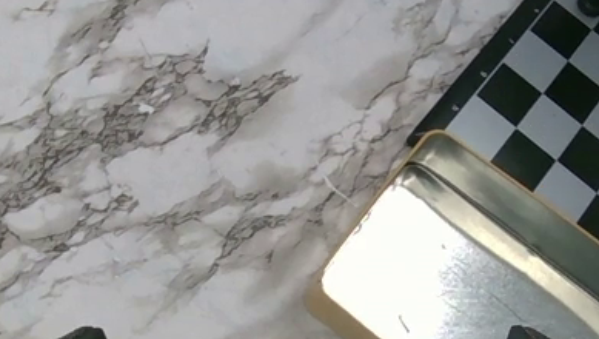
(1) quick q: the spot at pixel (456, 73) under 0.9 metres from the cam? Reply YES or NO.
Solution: YES
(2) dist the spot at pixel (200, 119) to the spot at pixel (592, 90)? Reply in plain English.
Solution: The distance is about 0.245 metres.
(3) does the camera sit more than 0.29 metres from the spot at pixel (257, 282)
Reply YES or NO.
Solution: YES
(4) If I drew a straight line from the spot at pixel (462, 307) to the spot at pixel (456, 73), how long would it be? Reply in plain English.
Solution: They're about 0.153 metres apart.
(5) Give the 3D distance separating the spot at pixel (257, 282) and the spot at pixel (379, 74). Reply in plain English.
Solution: It's about 0.154 metres.
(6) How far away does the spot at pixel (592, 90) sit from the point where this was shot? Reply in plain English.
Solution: Looks like 0.423 metres.
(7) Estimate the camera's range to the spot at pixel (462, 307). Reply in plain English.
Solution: Maybe 0.375 metres.
